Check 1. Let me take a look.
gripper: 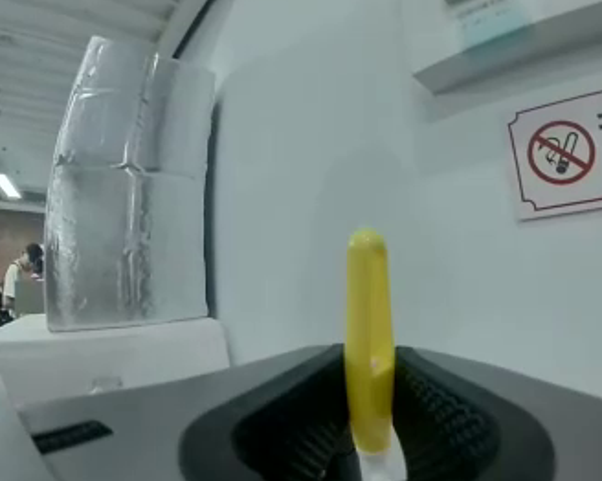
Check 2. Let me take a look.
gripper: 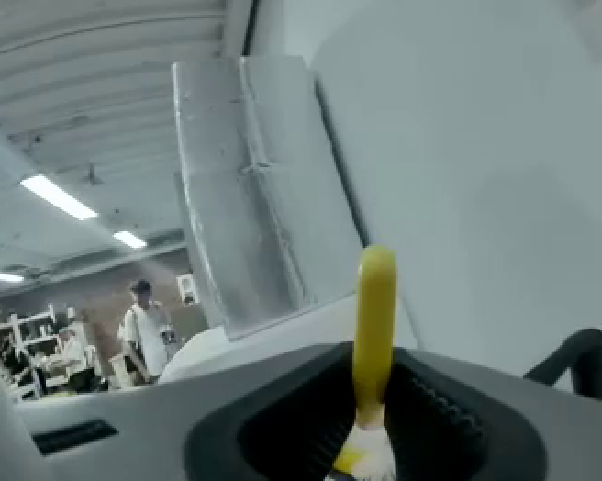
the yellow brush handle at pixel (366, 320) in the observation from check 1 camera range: 0.095 m.
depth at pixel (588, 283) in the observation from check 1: 0.158 m.
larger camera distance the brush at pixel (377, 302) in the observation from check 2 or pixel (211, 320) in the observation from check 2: Pixel (211, 320) in the observation from check 2.
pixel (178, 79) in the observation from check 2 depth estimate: 0.632 m.
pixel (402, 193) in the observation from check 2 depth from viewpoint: 0.512 m.
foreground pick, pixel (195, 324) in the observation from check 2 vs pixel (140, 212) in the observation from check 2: Pixel (195, 324) in the observation from check 2.
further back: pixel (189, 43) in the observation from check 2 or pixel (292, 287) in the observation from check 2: Pixel (189, 43) in the observation from check 2.
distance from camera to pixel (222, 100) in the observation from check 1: 0.772 m.
